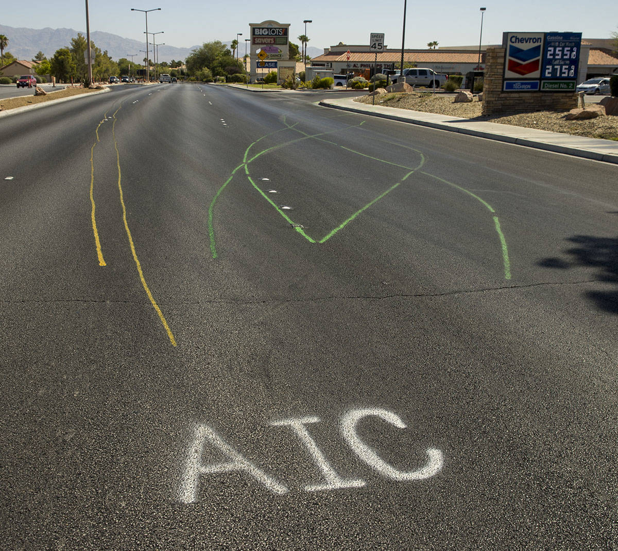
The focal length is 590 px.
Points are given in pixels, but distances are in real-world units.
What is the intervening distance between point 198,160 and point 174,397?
10316 millimetres

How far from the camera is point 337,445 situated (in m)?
3.56

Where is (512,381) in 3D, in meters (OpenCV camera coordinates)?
(1.50, 0.78, 4.31)

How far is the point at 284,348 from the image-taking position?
4.74m

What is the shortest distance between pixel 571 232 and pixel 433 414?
5.32m

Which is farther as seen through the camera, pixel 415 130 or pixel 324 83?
pixel 324 83

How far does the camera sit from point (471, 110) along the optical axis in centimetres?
2672

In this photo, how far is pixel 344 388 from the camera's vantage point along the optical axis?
4.16m

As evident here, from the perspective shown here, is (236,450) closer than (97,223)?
Yes

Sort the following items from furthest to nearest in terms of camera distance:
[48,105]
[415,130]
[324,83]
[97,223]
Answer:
1. [324,83]
2. [48,105]
3. [415,130]
4. [97,223]

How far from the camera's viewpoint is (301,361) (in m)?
4.53

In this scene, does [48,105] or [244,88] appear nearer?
[48,105]

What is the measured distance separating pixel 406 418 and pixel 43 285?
4027 mm

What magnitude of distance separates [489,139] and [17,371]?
1725 centimetres

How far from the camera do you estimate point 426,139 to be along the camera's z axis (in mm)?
18375

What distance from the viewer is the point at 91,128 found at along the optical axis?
19.8 m

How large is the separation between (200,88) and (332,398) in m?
59.1

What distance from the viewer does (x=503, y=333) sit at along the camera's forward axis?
5.04 meters

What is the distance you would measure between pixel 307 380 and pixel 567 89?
23473 millimetres

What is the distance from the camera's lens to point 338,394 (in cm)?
409

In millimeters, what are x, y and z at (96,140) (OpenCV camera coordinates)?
(-6097, -3863, 16797)

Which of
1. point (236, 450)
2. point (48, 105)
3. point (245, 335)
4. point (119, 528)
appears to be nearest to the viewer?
point (119, 528)

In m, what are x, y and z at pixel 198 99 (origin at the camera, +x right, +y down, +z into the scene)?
(-6.95, -11.02, 36.72)
